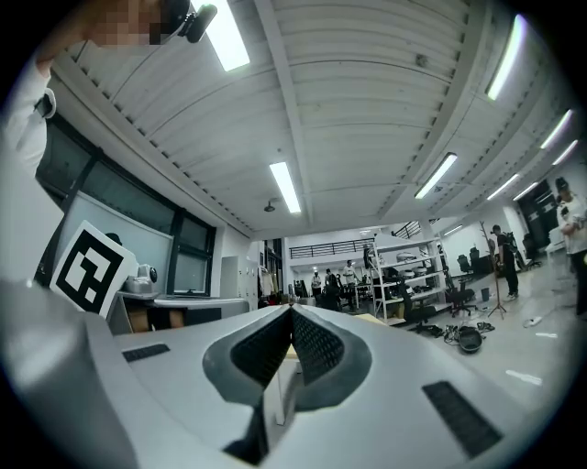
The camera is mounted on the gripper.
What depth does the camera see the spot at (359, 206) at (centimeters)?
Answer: Approx. 303.5 cm
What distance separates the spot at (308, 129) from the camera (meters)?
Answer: Approx. 1.361 m
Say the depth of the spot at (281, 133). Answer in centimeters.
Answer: Approx. 138.4 cm
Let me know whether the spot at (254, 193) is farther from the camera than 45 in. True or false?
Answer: True
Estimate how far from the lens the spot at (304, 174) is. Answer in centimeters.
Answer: Approx. 182.0 cm
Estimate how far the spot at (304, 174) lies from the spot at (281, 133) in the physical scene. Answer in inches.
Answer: Approx. 24.7 in
